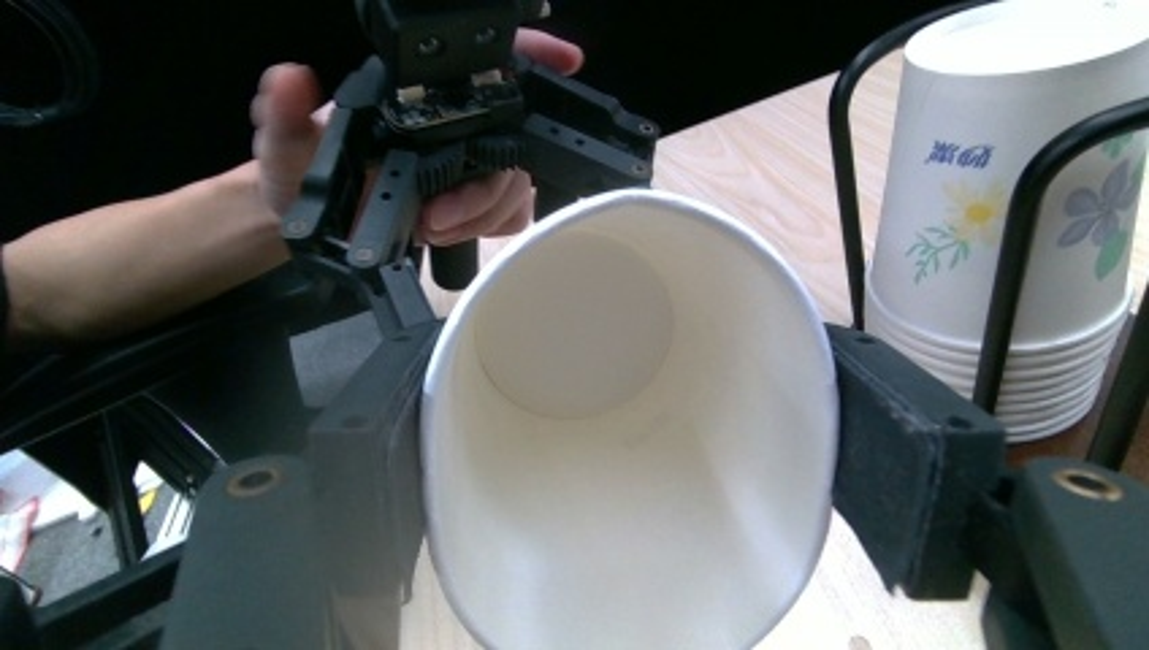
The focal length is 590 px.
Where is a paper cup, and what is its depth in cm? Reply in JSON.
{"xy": [632, 394], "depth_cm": 16.0}
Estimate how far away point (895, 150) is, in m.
0.174
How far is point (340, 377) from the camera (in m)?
1.610
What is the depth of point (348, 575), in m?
0.069
